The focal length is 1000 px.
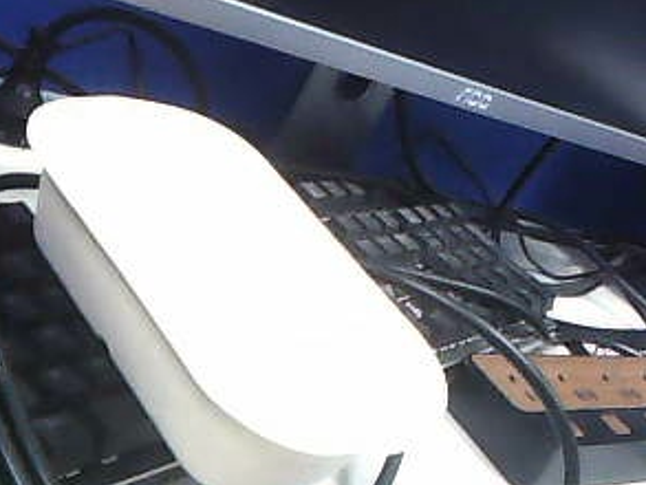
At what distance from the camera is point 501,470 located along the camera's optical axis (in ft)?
1.648

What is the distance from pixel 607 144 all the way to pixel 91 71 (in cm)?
31.8

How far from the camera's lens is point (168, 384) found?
0.323m

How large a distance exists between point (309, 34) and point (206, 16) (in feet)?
0.178

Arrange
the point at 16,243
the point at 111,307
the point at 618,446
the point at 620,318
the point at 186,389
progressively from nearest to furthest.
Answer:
1. the point at 186,389
2. the point at 111,307
3. the point at 16,243
4. the point at 618,446
5. the point at 620,318

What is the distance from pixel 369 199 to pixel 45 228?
254mm

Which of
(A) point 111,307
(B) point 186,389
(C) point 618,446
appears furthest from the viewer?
(C) point 618,446

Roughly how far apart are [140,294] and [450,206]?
35.2 cm

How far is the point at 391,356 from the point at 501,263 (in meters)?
0.252

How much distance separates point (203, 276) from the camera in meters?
0.373

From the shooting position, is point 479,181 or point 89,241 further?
point 479,181

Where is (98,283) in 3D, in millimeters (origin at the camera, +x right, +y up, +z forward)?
(-79, -14, 351)

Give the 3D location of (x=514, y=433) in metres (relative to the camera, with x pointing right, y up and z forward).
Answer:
(0.095, -0.094, 0.500)

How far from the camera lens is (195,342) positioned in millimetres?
317

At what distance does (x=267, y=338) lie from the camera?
37.8 centimetres

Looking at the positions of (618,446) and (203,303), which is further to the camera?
(618,446)

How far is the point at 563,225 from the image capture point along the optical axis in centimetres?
82.9

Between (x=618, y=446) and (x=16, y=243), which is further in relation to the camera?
(x=618, y=446)

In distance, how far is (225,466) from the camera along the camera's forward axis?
0.320 meters

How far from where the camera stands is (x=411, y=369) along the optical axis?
379 millimetres

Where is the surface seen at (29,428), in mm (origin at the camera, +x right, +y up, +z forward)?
(-91, -58, 314)

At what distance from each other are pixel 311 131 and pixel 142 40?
0.383 ft

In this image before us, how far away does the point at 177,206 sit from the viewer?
37.5cm
